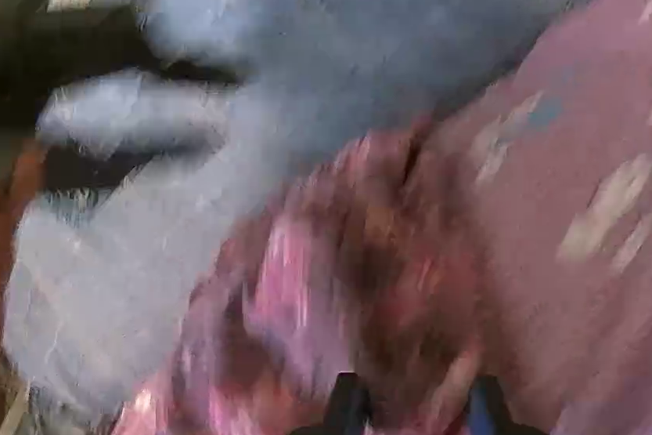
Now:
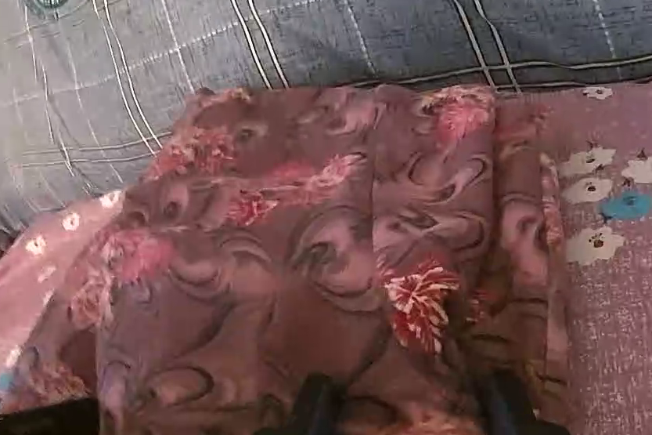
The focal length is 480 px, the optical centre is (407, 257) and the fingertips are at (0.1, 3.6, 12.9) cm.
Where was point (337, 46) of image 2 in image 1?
[304, 148]
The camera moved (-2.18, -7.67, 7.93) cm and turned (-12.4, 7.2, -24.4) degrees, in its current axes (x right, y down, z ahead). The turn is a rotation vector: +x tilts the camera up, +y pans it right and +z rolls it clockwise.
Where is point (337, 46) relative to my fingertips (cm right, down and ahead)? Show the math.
Same point in image 1: (304, 148)
Lens distortion: too large to triangulate
Depth by eye ≈ 30.8 cm
Right of the camera ≈ -4.8 cm
Down from the camera ≈ -14.7 cm
Offset = (right, down, depth) - fingertips = (-4.8, -14.7, 30.8) - (0.1, 3.6, 12.9) = (-4.9, -18.3, 17.9) cm
Between the fingers? no
